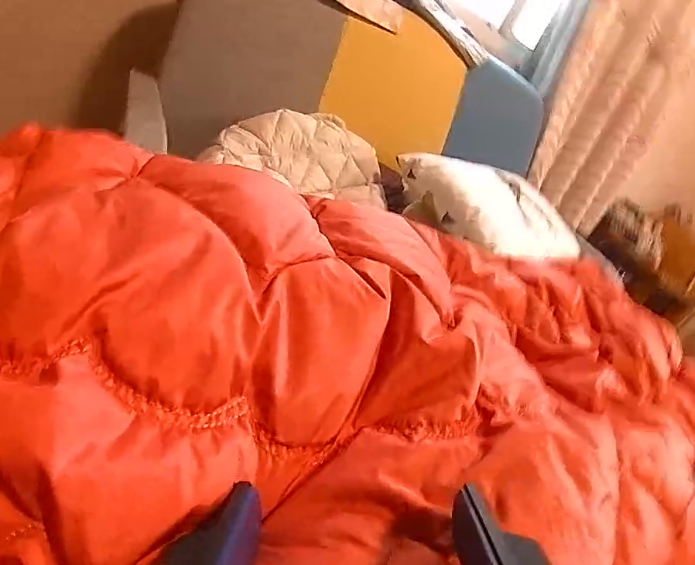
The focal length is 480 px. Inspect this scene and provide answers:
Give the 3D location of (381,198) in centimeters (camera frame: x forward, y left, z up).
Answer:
(106.0, -7.4, 18.8)

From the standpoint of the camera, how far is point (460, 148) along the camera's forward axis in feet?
4.281

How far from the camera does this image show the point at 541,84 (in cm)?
145.9

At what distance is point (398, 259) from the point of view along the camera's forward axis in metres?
0.206

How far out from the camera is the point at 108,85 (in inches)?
43.90

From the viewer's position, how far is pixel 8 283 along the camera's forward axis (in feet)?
0.345

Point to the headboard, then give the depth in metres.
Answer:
(338, 70), 1.067 metres

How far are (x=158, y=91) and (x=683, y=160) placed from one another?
2.408 m

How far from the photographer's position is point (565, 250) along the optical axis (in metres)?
1.153

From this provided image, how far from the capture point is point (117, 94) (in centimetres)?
113.7

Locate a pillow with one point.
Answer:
(477, 202)

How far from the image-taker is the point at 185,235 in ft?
0.478

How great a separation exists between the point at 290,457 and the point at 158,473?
4.5 cm

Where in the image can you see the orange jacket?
[214,357]

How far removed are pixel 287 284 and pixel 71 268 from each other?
0.230 ft

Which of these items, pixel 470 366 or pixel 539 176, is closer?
pixel 470 366

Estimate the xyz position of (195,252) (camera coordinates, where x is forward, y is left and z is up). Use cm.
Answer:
(14.3, 4.6, 1.0)

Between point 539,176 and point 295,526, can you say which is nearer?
point 295,526

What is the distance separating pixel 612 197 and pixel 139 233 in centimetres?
201.9

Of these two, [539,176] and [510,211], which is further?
[539,176]
